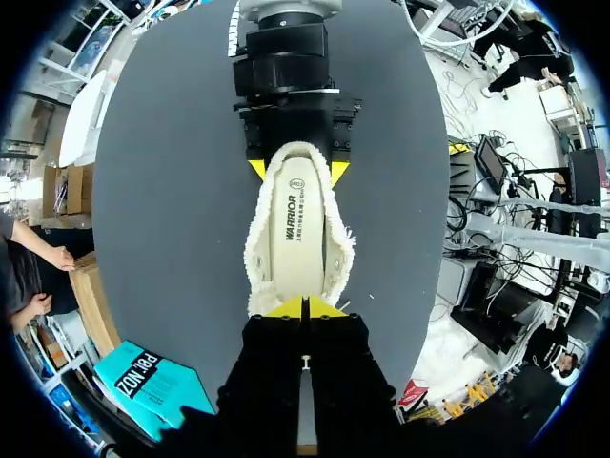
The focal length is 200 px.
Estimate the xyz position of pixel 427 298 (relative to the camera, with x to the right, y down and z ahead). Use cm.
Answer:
(19.4, 11.9, 26.8)

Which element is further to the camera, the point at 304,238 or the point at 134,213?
the point at 134,213

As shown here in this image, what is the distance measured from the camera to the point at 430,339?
1.146 metres

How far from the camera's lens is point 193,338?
0.894ft

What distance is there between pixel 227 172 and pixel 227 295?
0.568 feet

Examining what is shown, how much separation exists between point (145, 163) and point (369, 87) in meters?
0.375

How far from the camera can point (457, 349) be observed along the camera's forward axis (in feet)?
3.897

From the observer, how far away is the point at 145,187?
0.815ft

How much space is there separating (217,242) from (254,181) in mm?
97

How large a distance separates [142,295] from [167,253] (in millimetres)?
126

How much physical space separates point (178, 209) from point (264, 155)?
15.4cm

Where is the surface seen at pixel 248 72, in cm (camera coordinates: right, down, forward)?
(-3.9, -10.1, 10.2)

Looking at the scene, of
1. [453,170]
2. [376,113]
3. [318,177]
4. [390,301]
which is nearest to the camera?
[318,177]

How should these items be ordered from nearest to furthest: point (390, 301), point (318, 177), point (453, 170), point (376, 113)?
point (318, 177), point (376, 113), point (390, 301), point (453, 170)

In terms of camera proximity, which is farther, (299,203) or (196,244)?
(196,244)

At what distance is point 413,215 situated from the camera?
0.837ft

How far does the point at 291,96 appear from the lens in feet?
0.535

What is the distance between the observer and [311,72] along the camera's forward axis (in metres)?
0.104

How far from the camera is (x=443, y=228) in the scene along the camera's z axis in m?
0.258

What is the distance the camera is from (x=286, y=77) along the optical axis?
0.337ft

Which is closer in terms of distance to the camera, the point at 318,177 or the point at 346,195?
the point at 318,177

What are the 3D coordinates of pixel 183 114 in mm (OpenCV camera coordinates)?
(-193, -171, 238)

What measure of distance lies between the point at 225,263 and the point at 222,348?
16.1cm
